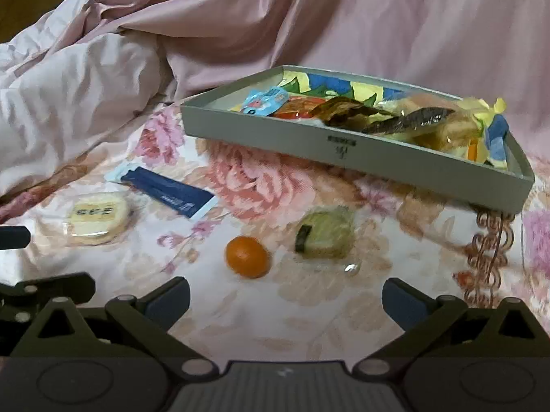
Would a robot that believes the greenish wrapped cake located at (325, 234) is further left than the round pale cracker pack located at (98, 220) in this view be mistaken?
yes
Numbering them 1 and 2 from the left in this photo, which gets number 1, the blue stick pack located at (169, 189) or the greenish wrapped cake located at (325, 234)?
the blue stick pack
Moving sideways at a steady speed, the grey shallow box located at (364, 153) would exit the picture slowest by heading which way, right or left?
left
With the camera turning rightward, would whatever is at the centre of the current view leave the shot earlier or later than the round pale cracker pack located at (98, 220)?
later
